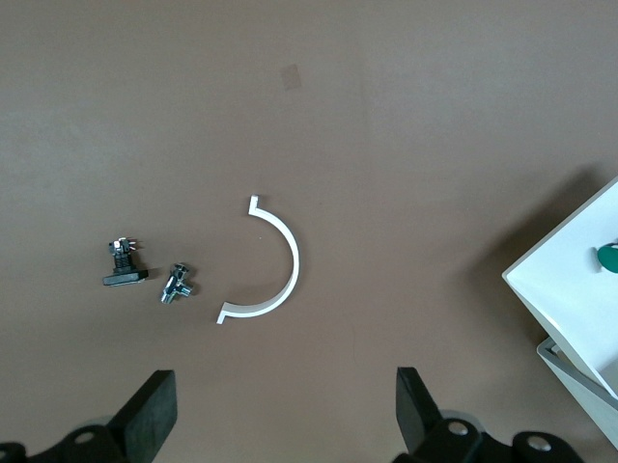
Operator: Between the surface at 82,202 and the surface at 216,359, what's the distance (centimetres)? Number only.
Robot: 30.2
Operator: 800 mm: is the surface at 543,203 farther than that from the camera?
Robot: No
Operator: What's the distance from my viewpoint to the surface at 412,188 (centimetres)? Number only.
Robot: 54.4
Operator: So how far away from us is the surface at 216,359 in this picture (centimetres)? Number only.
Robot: 58.1
